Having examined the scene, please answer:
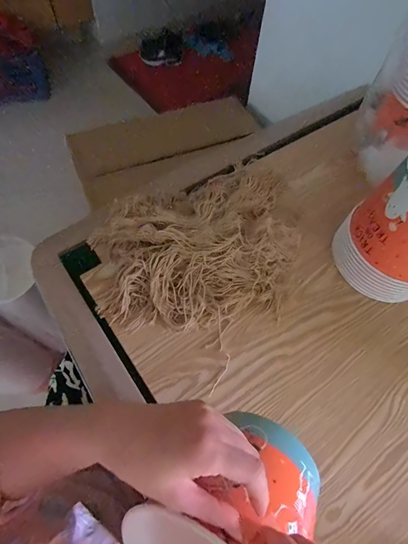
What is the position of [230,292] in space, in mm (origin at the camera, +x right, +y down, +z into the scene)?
(40, 32, 497)

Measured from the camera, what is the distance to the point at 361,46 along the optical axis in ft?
3.481

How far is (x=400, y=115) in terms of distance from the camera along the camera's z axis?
1.957 ft

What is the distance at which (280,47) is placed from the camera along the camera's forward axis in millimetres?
1123

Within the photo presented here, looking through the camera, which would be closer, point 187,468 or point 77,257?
point 187,468

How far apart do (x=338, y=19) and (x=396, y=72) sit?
2.047 ft

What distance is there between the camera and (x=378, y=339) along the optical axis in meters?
0.499

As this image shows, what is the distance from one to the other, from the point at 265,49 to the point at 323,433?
1202 mm

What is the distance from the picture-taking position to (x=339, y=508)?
0.395m

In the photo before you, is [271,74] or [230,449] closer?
[230,449]

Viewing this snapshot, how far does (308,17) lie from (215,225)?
3.175ft

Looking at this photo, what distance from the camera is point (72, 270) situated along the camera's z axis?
1.752 ft

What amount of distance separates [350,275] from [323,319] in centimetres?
9.7

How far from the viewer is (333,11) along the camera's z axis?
102.3 centimetres

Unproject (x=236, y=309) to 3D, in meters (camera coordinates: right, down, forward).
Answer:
(0.049, 0.058, 0.496)

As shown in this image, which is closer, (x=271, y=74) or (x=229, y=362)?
(x=229, y=362)

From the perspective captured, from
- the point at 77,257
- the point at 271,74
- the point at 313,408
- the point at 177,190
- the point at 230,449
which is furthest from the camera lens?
the point at 271,74

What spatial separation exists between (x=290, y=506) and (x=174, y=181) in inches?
19.80

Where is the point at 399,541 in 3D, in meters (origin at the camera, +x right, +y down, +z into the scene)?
(0.230, 0.317, 0.384)

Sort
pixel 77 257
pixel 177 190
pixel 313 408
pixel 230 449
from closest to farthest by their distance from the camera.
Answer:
pixel 230 449 < pixel 313 408 < pixel 77 257 < pixel 177 190

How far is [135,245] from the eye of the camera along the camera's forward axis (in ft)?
1.700

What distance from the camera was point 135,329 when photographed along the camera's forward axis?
486mm

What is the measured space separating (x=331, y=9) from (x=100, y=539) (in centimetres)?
140.1
